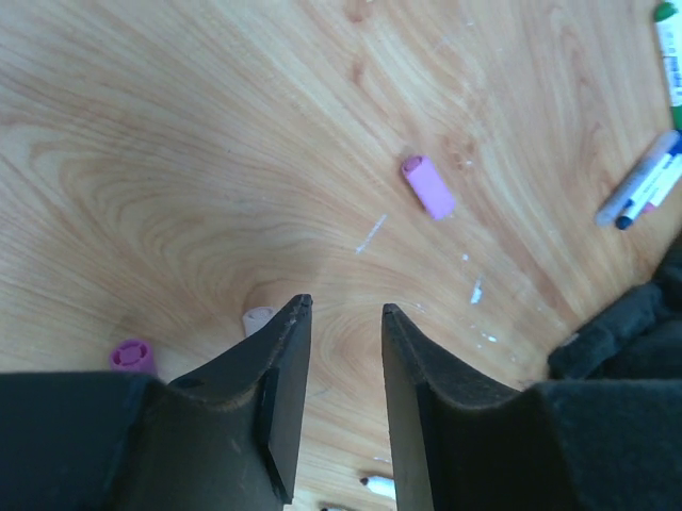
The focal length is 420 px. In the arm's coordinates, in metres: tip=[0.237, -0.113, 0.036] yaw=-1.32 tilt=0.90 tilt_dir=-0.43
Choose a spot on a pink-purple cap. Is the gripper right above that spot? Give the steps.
Pink-purple cap: at (133, 356)
Spot straight below the gripper: (304, 291)
Gap right in the picture ≈ -0.066 m
Gap up in the picture ≈ -0.009 m
Picture right, in the arm's axes = (cos(yaw), sin(yaw)) = (cos(-1.32), sin(-1.32)) = (0.248, -0.969)
Picture up, in the arm's axes = (-sin(yaw), cos(yaw)) = (0.969, 0.248)
Move = gap right × picture right + gap up × picture up = -0.066 × (0.248, -0.969) + (-0.009) × (0.969, 0.248) = (-0.025, 0.062) m
New position = tip + move = (0.237, -0.113) + (-0.025, 0.062) = (0.212, -0.051) m
Distance to move = √((-0.025)² + 0.062²) = 0.067 m
Lined up (within 0.02 m)? 0.067 ≥ 0.02, so no
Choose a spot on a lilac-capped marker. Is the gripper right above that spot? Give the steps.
Lilac-capped marker: at (420, 172)
Spot straight below the gripper: (304, 291)
Gap right in the picture ≈ 0.056 m
Gap up in the picture ≈ 0.048 m
Picture right, in the arm's axes = (cos(yaw), sin(yaw)) = (cos(-1.32), sin(-1.32)) = (0.248, -0.969)
Picture up, in the arm's axes = (-sin(yaw), cos(yaw)) = (0.969, 0.248)
Move = gap right × picture right + gap up × picture up = 0.056 × (0.248, -0.969) + 0.048 × (0.969, 0.248) = (0.060, -0.042) m
New position = tip + move = (0.237, -0.113) + (0.060, -0.042) = (0.297, -0.155) m
Distance to move = √(0.060² + (-0.042)²) = 0.073 m
Lined up (within 0.02 m)? 0.073 ≥ 0.02, so no
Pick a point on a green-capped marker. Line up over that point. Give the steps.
Green-capped marker: at (664, 20)
Spot straight below the gripper: (304, 291)
Gap right in the picture ≈ 0.281 m
Gap up in the picture ≈ 0.154 m
Picture right, in the arm's axes = (cos(yaw), sin(yaw)) = (cos(-1.32), sin(-1.32)) = (0.248, -0.969)
Picture up, in the arm's axes = (-sin(yaw), cos(yaw)) = (0.969, 0.248)
Move = gap right × picture right + gap up × picture up = 0.281 × (0.248, -0.969) + 0.154 × (0.969, 0.248) = (0.219, -0.234) m
New position = tip + move = (0.237, -0.113) + (0.219, -0.234) = (0.456, -0.347) m
Distance to move = √(0.219² + (-0.234)²) = 0.320 m
Already lined up (within 0.02 m)? 0.320 ≥ 0.02, so no
